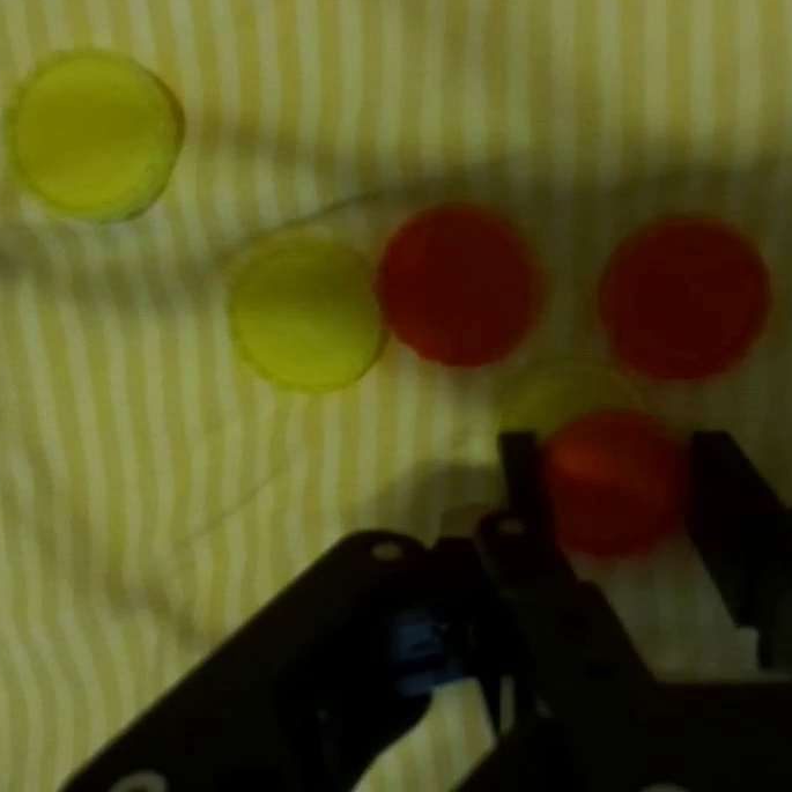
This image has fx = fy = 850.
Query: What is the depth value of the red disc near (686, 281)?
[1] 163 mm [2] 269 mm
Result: [1]
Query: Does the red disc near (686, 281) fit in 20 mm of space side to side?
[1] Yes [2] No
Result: [2]
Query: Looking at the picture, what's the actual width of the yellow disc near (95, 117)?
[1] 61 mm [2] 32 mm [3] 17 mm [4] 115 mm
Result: [2]
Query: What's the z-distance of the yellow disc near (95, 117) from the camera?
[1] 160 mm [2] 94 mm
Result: [1]
